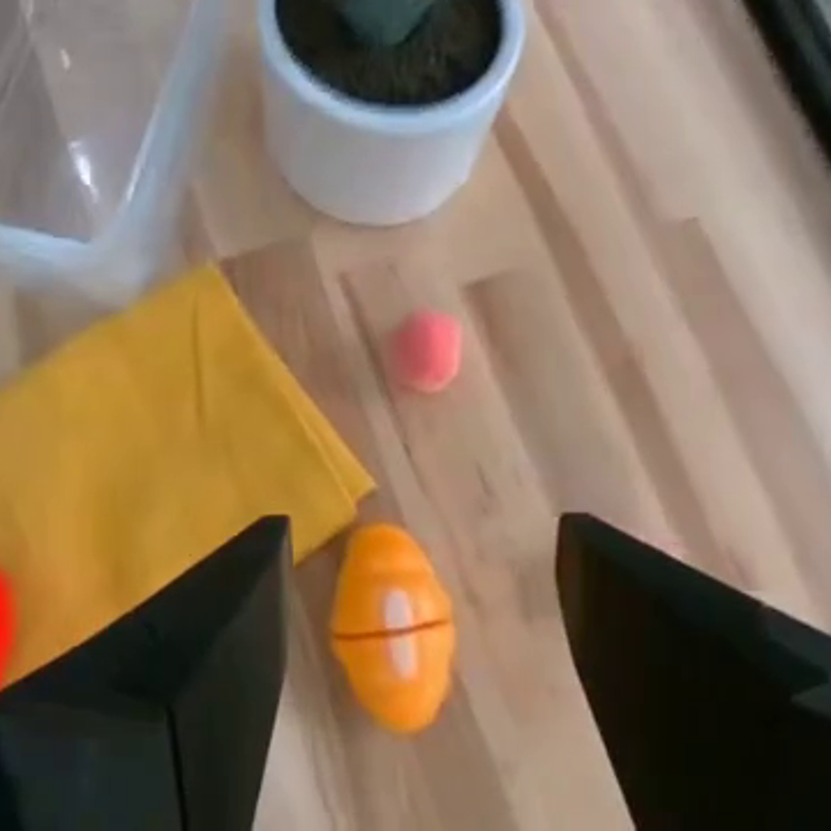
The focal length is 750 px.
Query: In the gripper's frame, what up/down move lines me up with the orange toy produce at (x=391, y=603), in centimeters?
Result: The gripper's vertical error to the orange toy produce at (x=391, y=603), expressed in its own frame, is 10 cm down.
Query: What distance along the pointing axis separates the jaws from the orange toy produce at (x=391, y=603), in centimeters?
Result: Depth-wise, along the approach, the orange toy produce at (x=391, y=603) lies in front of the fingers by 13 cm.
